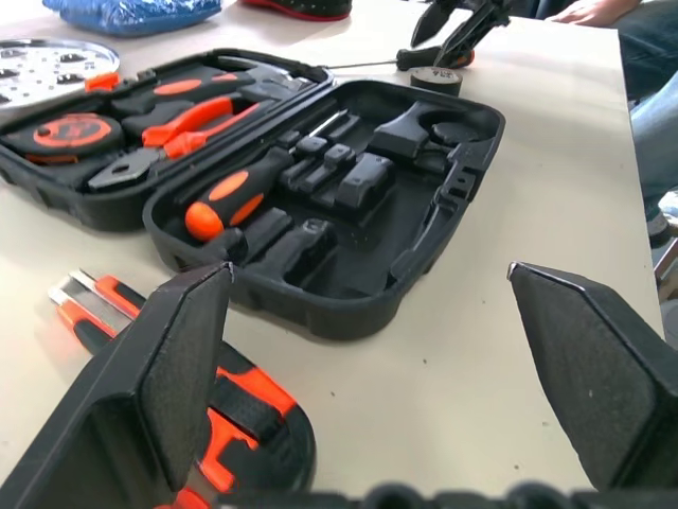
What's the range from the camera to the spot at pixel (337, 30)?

about 57.3 centimetres

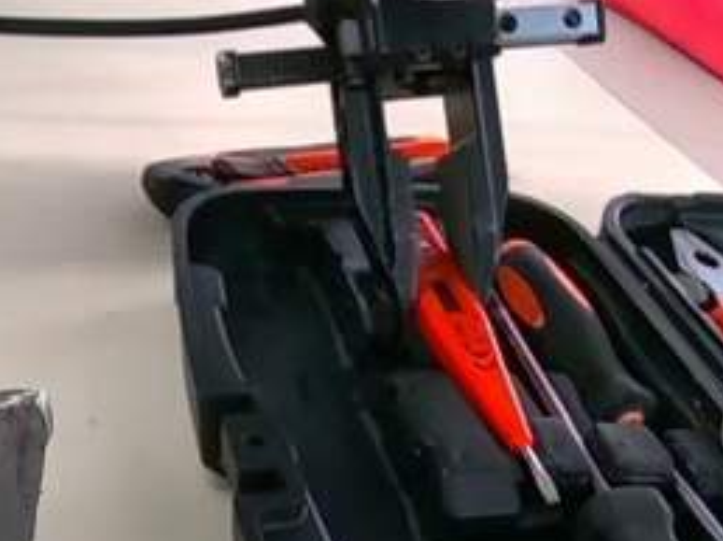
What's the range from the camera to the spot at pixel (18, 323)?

about 32.1 centimetres

